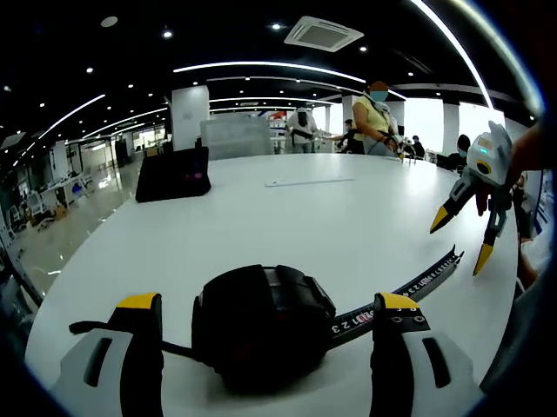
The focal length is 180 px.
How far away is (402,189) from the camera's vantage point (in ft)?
1.58

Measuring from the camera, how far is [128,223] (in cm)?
31.8

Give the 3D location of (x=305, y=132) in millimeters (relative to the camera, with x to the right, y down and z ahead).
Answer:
(544, -1347, 2909)

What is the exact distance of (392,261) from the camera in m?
0.21

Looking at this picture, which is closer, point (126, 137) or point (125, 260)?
point (125, 260)

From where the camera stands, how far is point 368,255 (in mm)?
223

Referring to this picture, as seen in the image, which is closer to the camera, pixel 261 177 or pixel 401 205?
pixel 401 205

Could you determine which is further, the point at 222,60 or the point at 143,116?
the point at 143,116

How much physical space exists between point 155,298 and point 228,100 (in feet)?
21.28

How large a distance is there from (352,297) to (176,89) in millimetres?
6060

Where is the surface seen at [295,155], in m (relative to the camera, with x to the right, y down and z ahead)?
(0.129, -0.339, 1.067)

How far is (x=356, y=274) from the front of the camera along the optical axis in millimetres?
193

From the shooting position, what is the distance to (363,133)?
129.4cm

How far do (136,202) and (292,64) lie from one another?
4671 mm

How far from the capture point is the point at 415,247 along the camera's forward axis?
22.6cm

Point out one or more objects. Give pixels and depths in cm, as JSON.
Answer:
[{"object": "case", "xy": [262, 322], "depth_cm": 6.8}]

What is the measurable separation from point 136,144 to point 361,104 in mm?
6251

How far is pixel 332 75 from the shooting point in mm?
4001
